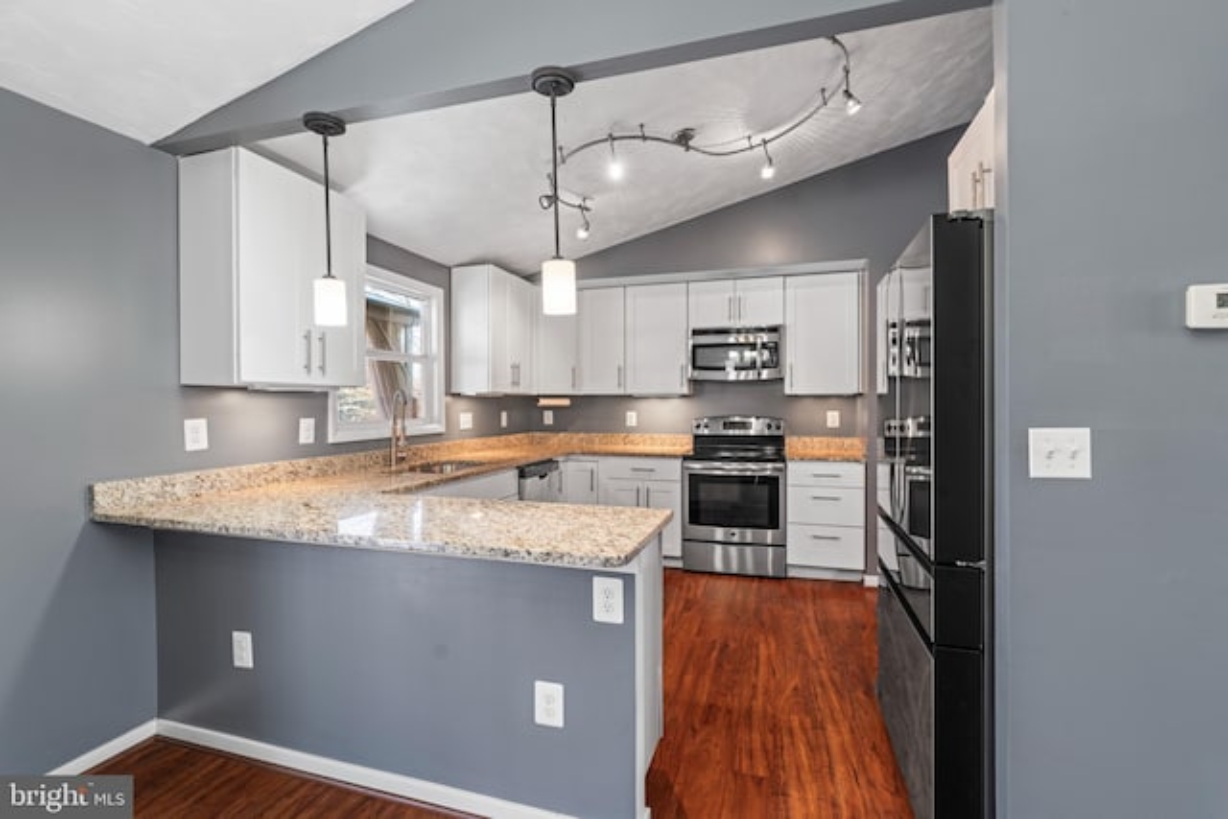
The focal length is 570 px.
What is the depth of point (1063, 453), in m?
1.369
